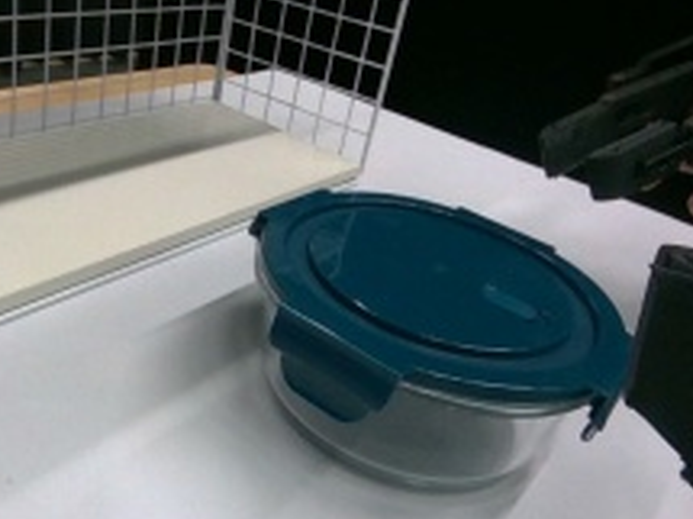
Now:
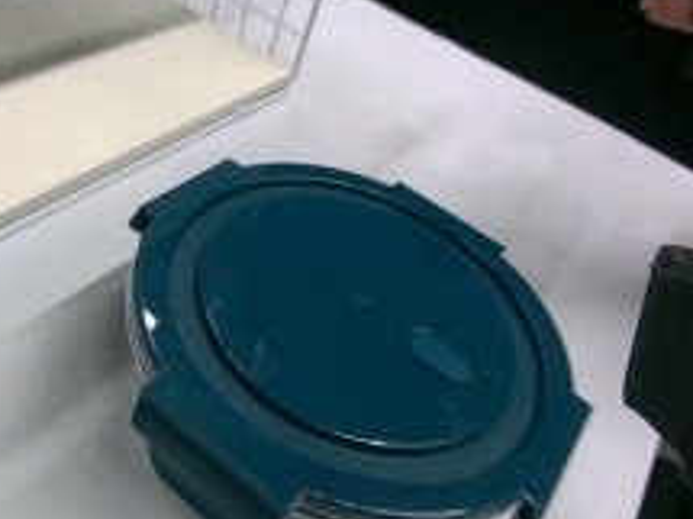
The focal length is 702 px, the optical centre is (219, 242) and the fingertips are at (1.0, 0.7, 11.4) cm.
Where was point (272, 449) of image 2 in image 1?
[383, 341]
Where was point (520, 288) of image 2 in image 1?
[569, 270]
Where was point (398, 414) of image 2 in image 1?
[481, 331]
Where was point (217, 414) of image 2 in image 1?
[337, 319]
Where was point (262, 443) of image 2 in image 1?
[374, 337]
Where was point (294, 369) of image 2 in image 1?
[394, 302]
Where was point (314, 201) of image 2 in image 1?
[394, 215]
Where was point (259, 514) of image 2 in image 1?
[375, 389]
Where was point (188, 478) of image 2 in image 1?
[316, 376]
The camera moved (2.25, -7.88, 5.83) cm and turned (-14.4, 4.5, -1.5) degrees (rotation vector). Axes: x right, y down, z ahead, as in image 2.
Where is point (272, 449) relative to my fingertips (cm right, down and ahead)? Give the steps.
Same point in image 1: (383, 341)
Lens distortion: small
Without the rotation = (383, 341) rotated by (14.4, -4.5, 1.5) degrees = (325, 167)
Shift in y = 167 − 449 = -282 px
Pixels from centre = 167 − 242 = -75 px
Depth = (focal length × move down − pixels from centre × move ahead) / shift = (702 × (-7.88) − (-75) × 5.83) / (-282) = (-5531.76 − (-437.25)) / (-282) = -5094.51 / (-282) = 18.1 cm
Right of the camera = (x − centre x) × depth / focal length = (272 − 219) × 18.1 / 702 = 1.4 cm
Down from the camera = (y − centre y) × depth / focal length = (449 − 242) × 18.1 / 702 = 5.3 cm
From the fingertips = (right, down, depth) − fingertips = (1.4, 5.3, 18.1) − (1.0, 0.7, 11.4) = (0.4, 4.6, 6.7) cm
Would closing now pinch that exact spot? no
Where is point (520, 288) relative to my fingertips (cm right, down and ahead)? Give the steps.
Same point in image 1: (569, 270)
Lens distortion: small
Without the rotation = (569, 270) rotated by (14.4, -4.5, 1.5) degrees = (510, 102)
Shift in y = 102 − 288 = -186 px
Pixels from centre = 102 − 242 = -140 px
Depth = (focal length × move down − pixels from centre × move ahead) / shift = (702 × (-7.88) − (-140) × 5.83) / (-186) = (-5531.76 − (-816.2)) / (-186) = -4715.56 / (-186) = 25.4 cm
Right of the camera = (x − centre x) × depth / focal length = (520 − 219) × 25.4 / 702 = 10.9 cm
Down from the camera = (y − centre y) × depth / focal length = (288 − 242) × 25.4 / 702 = 1.7 cm
From the fingertips = (right, down, depth) − fingertips = (10.9, 1.7, 25.4) − (1.0, 0.7, 11.4) = (9.9, 1.0, 14.0) cm
Would closing now pinch that exact spot? no
